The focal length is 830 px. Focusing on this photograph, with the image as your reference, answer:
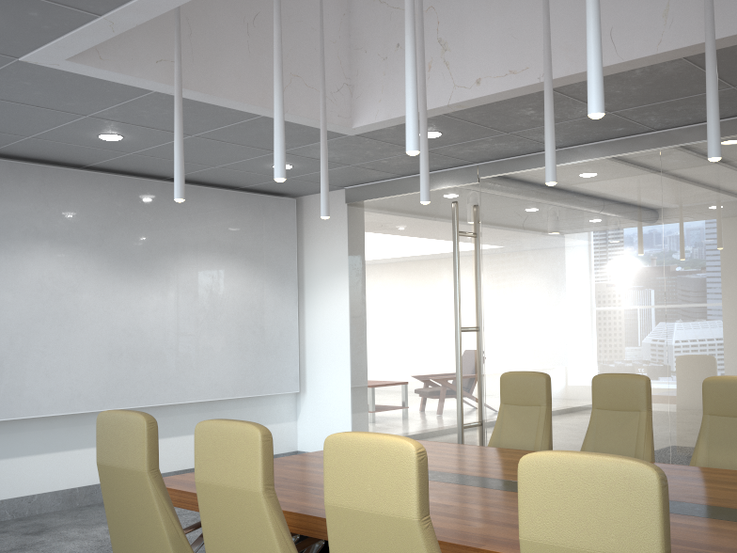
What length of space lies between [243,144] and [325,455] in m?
5.31

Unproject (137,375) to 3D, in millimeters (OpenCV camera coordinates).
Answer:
(-2463, 1060, 8926)

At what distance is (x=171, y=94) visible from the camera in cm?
611

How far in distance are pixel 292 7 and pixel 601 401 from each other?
12.8 feet

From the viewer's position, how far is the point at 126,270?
8.90m

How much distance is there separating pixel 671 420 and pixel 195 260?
17.6 ft

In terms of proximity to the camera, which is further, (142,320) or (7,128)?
(142,320)

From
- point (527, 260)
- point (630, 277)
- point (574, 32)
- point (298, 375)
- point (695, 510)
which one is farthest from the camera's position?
point (298, 375)

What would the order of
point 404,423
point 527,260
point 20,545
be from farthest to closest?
point 404,423, point 527,260, point 20,545

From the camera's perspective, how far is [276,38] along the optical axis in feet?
16.0

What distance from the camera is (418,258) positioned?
31.1 ft

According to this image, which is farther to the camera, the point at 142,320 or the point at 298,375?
the point at 298,375

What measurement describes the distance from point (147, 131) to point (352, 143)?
73.3 inches

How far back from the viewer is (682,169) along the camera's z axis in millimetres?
7427

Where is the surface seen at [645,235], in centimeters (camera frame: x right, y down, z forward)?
(255, -38, 764)

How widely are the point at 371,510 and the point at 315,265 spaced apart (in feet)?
26.2

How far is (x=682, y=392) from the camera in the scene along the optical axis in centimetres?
735

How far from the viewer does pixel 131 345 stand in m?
8.89

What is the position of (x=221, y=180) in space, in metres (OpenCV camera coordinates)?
(-1.69, -1.10, 9.64)

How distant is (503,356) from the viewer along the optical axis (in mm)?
8651

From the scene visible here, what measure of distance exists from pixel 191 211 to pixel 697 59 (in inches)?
231

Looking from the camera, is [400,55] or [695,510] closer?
[695,510]

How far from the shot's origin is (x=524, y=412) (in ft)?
21.0
